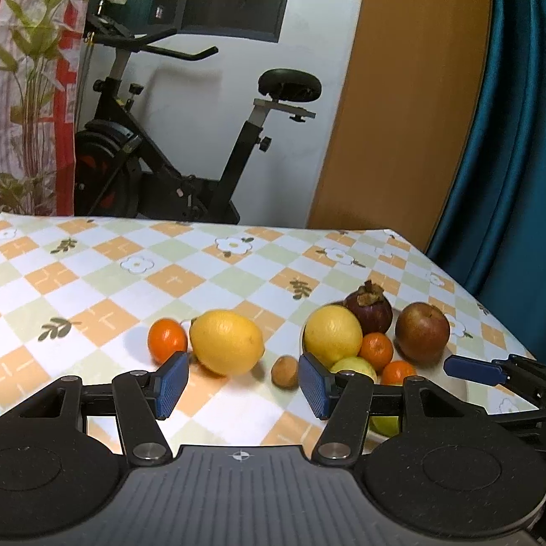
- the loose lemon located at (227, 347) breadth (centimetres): 6.2
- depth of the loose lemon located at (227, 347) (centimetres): 24.1
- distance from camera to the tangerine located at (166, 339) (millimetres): 251
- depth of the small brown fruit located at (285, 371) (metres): 0.259
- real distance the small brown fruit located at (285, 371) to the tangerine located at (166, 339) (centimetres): 10.3
